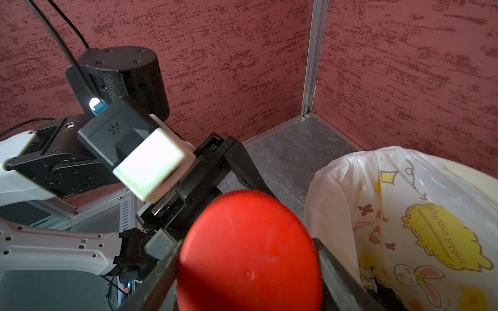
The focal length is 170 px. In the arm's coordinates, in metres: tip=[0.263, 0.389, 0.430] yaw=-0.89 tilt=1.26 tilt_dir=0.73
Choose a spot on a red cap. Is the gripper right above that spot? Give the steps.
Red cap: pixel (250, 255)
Going straight down, the gripper lands at: (247, 251)
Error right in the picture ≈ 0.004 m
Error up in the picture ≈ -0.009 m
Picture right, in the arm's axes = (cos(yaw), sin(yaw)) = (cos(-0.89), sin(-0.89)) = (0.629, -0.777)
Picture up, in the arm's axes = (-sin(yaw), cos(yaw)) = (0.777, 0.629)
Move = error right × picture right + error up × picture up = 0.004 × (0.629, -0.777) + (-0.009) × (0.777, 0.629) = (-0.004, -0.009) m
Goal = tip + move = (0.263, 0.389) + (-0.004, -0.009) = (0.259, 0.380) m
Distance to move = √((-0.004)² + (-0.009)²) = 0.010 m
Lined up (within 0.02 m)? 0.010 < 0.02, so yes
